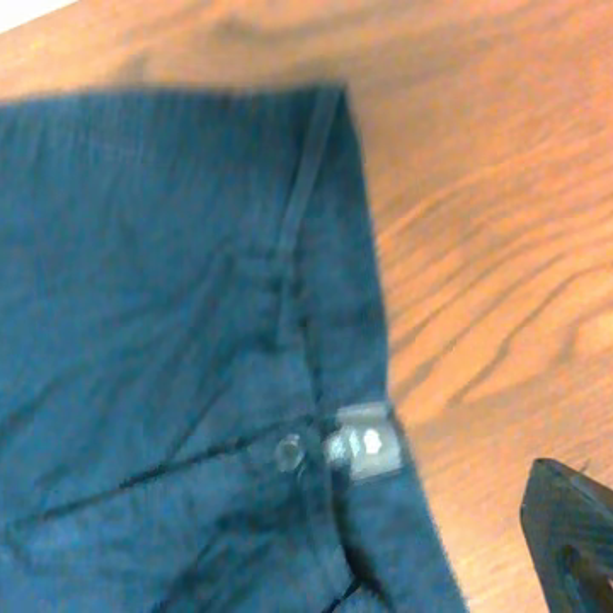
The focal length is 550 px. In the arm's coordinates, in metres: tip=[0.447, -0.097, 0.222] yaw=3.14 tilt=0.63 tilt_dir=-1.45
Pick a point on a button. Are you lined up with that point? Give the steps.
Button: at (288, 450)
Where the gripper would land, going straight down: (285, 443)
Error right in the image ≈ 0.001 m
Error up in the image ≈ -0.004 m
Image right, in the arm's axes = (cos(yaw), sin(yaw)) = (cos(3.14), sin(3.14)) = (-1.000, 0.002)
Image up, in the arm's axes = (-sin(yaw), cos(yaw)) = (-0.002, -1.000)
Move = error right × image right + error up × image up = 0.001 × (-1.000, 0.002) + (-0.004) × (-0.002, -1.000) = (-0.001, 0.004) m
New position = tip + move = (0.447, -0.097) + (-0.001, 0.004) = (0.446, -0.093) m
Length of the move = √((-0.001)² + 0.004²) = 0.004 m
Lined up (within 0.02 m)? 0.004 < 0.02, so yes
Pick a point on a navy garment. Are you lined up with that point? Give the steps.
Navy garment: at (45, 288)
Where the gripper would land, going straight down: (285, 443)
Error right in the image ≈ -0.151 m
Error up in the image ≈ 0.094 m
Image right, in the arm's axes = (cos(yaw), sin(yaw)) = (cos(3.14), sin(3.14)) = (-1.000, 0.002)
Image up, in the arm's axes = (-sin(yaw), cos(yaw)) = (-0.002, -1.000)
Move = error right × image right + error up × image up = -0.151 × (-1.000, 0.002) + 0.094 × (-0.002, -1.000) = (0.151, -0.094) m
New position = tip + move = (0.447, -0.097) + (0.151, -0.094) = (0.598, -0.191) m
Length of the move = √(0.151² + (-0.094)²) = 0.178 m
Lined up (within 0.02 m)? 0.178 ≥ 0.02, so no
